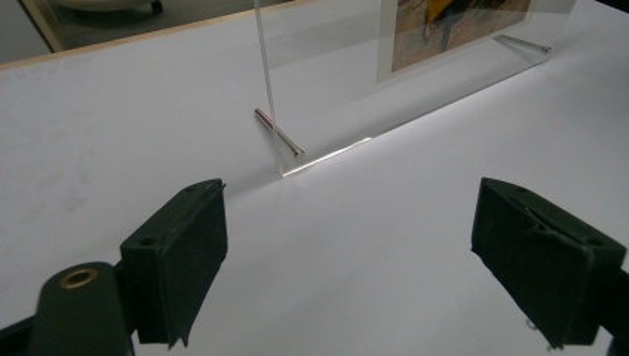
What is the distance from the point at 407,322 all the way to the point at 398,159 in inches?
4.67

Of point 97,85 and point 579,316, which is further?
point 97,85

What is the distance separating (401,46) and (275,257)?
17.2 centimetres

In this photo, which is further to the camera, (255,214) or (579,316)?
(255,214)

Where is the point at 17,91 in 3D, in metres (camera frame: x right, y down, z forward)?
(-0.249, -0.073, 0.268)

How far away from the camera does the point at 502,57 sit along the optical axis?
0.351 meters

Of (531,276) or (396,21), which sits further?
(396,21)

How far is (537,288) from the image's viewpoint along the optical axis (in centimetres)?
7.3

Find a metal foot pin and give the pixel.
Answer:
(278,132)

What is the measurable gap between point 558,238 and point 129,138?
0.264 metres

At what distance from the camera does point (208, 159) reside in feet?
0.770

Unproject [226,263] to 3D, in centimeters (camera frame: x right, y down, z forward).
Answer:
(-5.1, 4.9, 18.6)

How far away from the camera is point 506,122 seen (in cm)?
28.1

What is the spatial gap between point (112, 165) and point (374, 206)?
0.186 metres

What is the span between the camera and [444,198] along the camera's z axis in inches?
8.86

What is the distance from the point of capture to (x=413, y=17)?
219mm

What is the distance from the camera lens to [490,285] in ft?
0.614

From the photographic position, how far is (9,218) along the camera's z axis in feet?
0.642
